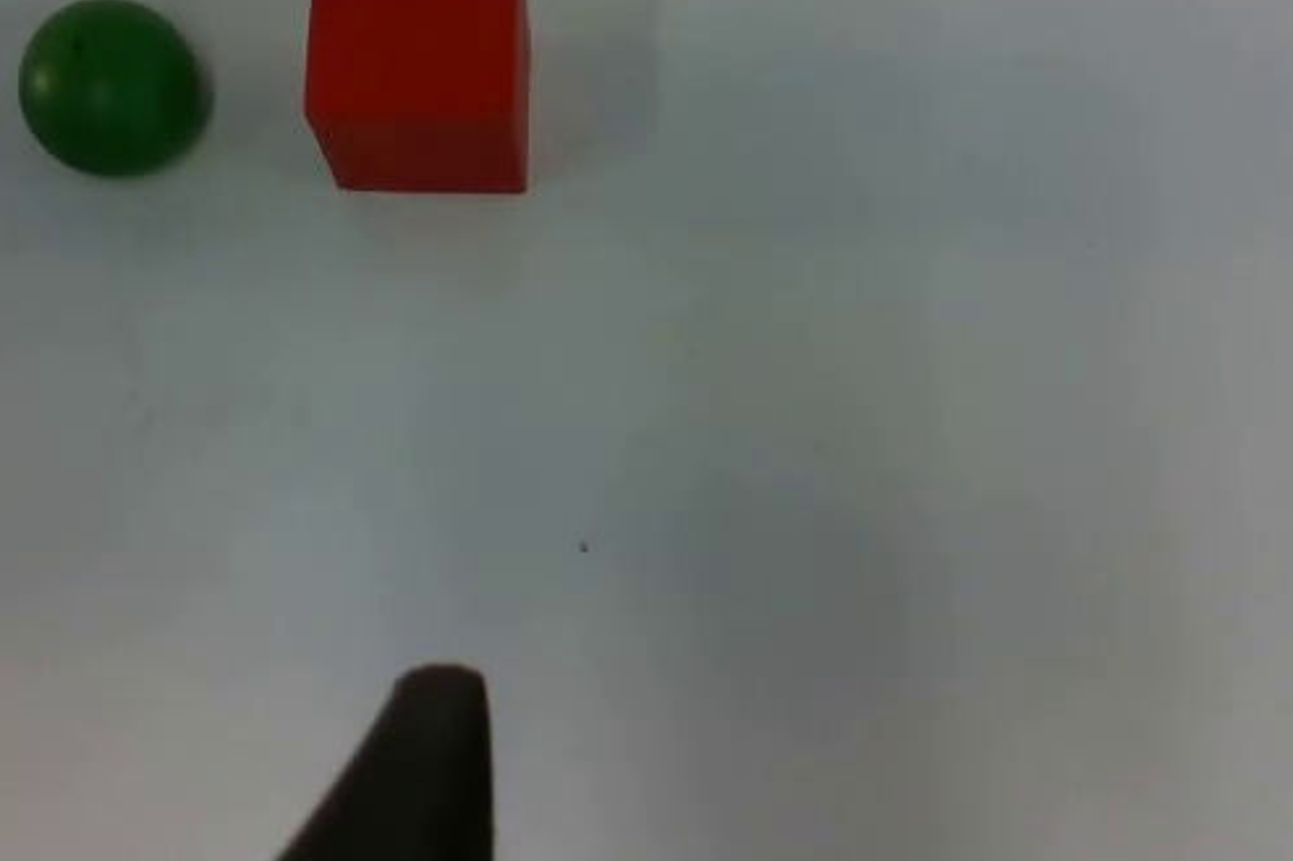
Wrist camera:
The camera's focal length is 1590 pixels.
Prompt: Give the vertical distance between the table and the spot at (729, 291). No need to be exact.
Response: 0 centimeters

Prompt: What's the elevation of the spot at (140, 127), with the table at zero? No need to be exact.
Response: 3 centimeters

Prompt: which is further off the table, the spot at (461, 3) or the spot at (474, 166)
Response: the spot at (461, 3)

